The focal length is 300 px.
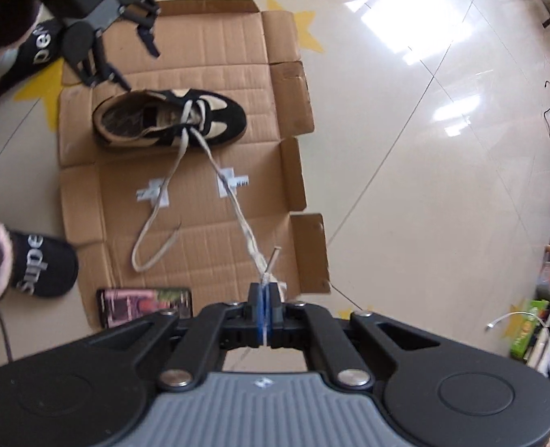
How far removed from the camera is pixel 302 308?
0.339 feet

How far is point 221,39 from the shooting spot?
47.9cm

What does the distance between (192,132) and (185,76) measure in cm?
14.0

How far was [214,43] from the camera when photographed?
0.476 metres

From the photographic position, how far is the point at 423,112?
0.636 m

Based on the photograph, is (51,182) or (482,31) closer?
(51,182)

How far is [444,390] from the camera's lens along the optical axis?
0.048m

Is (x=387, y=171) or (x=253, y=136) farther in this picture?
(x=387, y=171)

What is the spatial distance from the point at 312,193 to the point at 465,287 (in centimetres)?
54.3

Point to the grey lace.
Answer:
(235,205)

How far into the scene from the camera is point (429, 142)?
0.643 m

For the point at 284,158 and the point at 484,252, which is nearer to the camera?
the point at 284,158

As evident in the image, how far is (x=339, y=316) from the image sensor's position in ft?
1.920

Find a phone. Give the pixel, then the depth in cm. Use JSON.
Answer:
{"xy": [144, 304], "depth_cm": 45.5}

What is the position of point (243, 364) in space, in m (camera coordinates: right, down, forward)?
(-0.058, 0.268, 0.529)

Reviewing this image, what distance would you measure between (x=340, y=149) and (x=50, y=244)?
54.9 centimetres

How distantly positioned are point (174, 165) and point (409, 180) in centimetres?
49.1

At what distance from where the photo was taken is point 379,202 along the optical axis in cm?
60.1

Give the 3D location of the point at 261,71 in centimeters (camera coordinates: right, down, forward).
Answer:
(-2.4, -27.9, 50.6)
